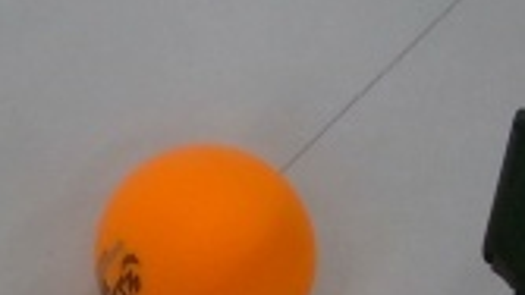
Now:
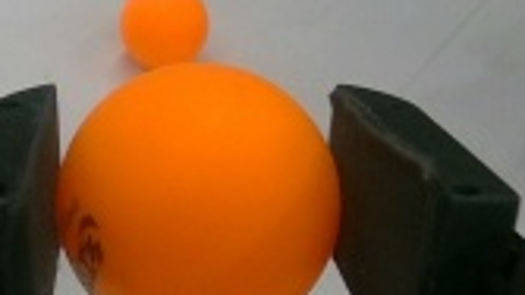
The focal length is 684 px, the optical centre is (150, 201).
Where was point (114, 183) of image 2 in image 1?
moved
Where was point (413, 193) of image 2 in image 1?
on the gripper
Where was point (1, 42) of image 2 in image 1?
out of view
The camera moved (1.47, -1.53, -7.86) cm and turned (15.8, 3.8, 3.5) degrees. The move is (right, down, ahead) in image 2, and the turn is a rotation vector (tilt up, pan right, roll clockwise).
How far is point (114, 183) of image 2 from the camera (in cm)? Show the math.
Match in image 1: it moved, so can't triangulate
Depth ≈ 9.7 cm
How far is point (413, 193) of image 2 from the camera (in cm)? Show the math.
Match in image 1: it moves with the camera, so can't triangulate
Depth ≈ 8.6 cm
